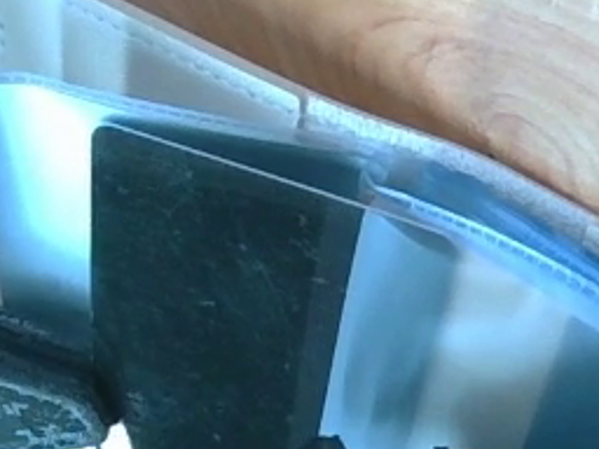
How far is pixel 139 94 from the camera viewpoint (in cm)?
16.5

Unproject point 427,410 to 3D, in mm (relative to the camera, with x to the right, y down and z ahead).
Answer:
(19, 27, 145)

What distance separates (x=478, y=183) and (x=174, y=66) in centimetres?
5.4

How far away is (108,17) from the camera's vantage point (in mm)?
169

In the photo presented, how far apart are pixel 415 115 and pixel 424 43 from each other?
0.011 meters

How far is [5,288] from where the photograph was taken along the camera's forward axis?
0.178 m

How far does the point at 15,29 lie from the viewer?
0.604 ft

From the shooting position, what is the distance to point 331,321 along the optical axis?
14.6cm

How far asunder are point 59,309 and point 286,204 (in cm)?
5.2

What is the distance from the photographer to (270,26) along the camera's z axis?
0.516 feet

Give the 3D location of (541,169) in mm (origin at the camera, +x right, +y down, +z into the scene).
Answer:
(32, -7, 132)

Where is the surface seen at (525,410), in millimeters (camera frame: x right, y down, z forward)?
(31, 26, 135)

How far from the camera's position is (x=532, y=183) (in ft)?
0.436

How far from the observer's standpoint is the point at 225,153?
0.480ft

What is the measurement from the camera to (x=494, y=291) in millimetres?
131
